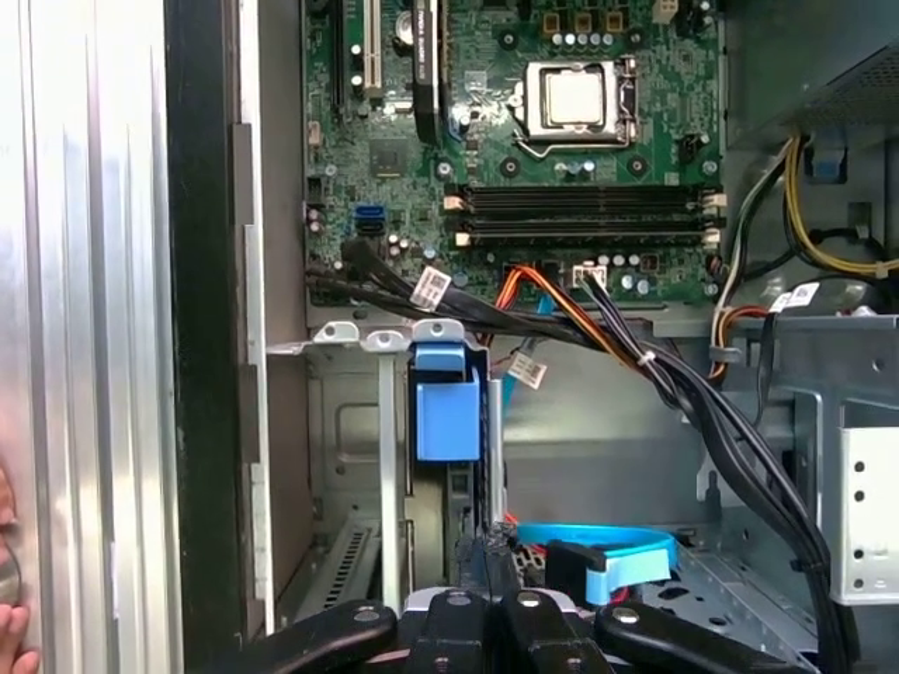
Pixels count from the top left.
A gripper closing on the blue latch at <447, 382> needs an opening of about 0.9in.
